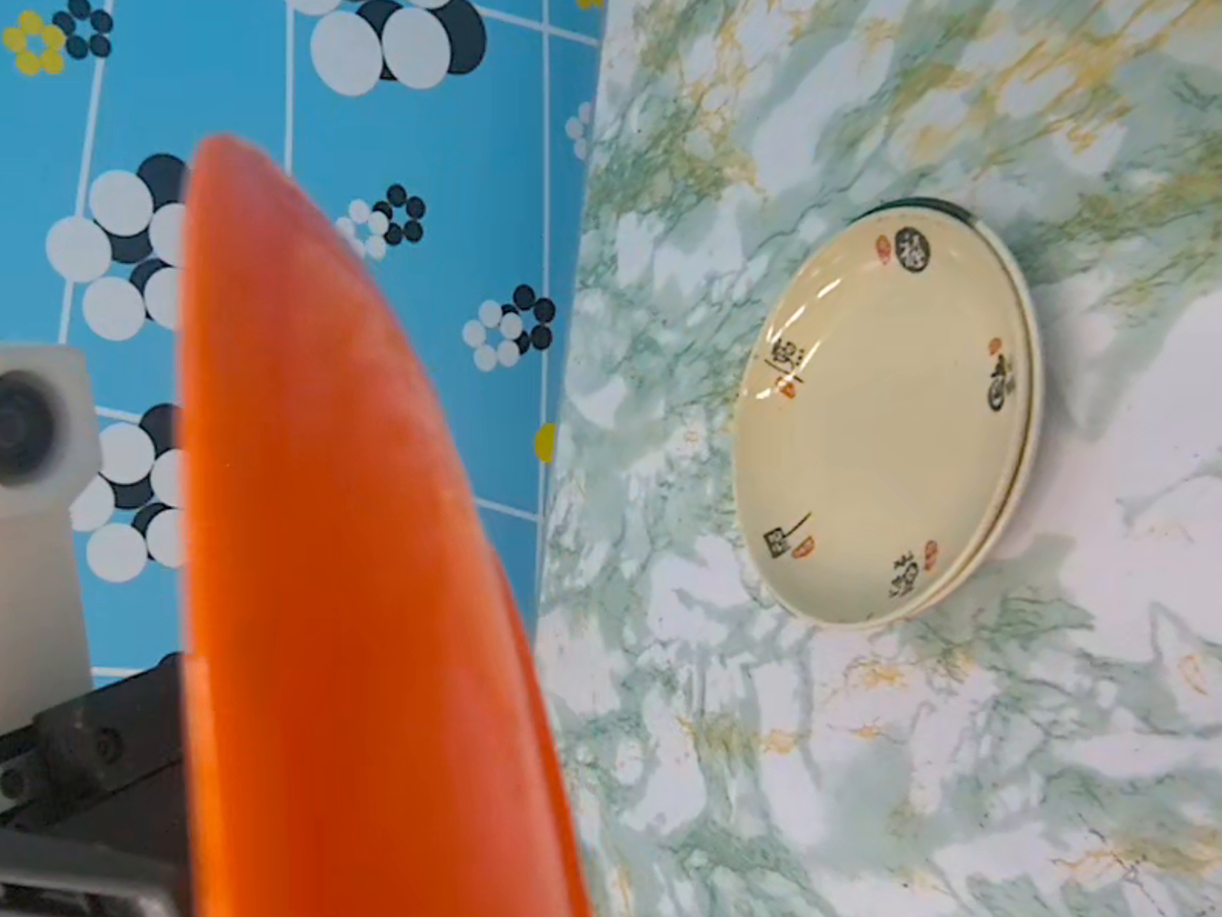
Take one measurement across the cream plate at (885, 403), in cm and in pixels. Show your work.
Real span ≈ 14.6 cm
Edges: (886, 206), (886, 622)
Apparent span = 622 - 206 = 416 px
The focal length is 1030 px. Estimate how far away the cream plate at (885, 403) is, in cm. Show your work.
Depth = focal length · real span / apparent span = 1030 · 14.6 / 416 = 36.1 cm
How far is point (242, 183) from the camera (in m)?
0.08
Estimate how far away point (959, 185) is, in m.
0.38
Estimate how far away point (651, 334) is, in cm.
54.8
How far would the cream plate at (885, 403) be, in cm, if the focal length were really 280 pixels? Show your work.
Depth = focal length · real span / apparent span = 280 · 14.6 / 416 = 9.8 cm
